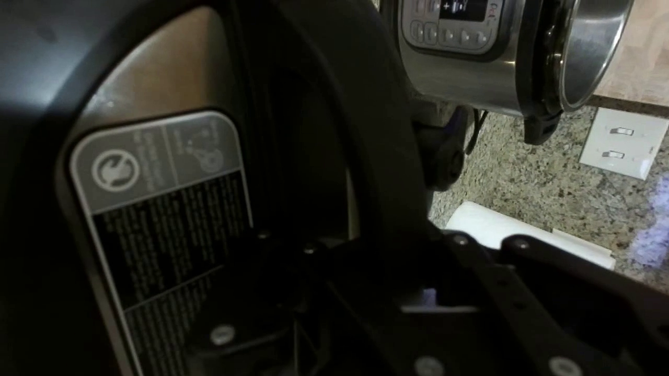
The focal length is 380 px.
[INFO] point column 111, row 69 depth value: 0.117 meters.
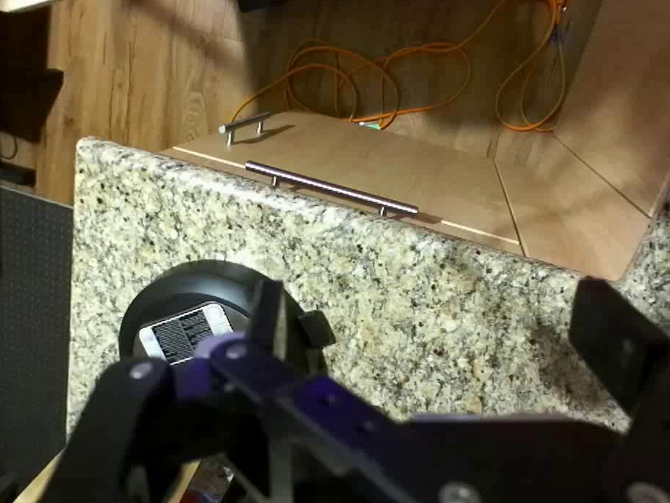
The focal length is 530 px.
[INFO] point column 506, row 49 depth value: 1.218 meters.
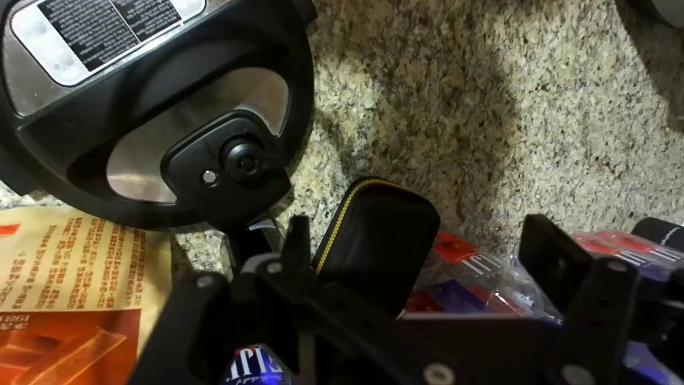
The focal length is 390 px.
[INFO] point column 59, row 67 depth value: 0.234 meters.
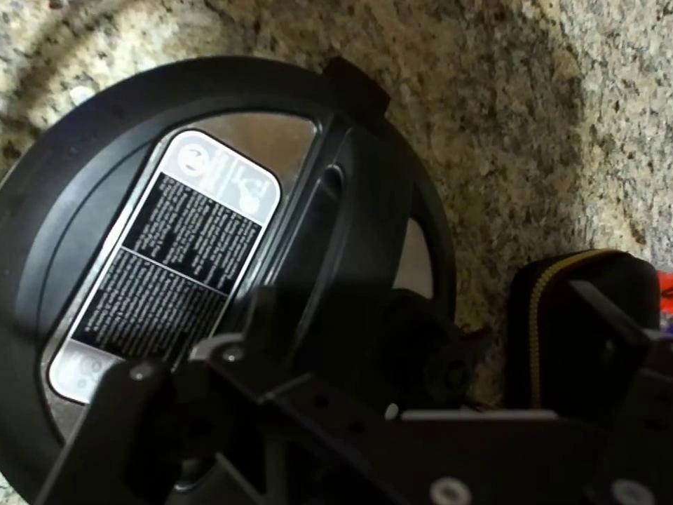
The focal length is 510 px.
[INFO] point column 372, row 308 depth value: 0.170 meters.
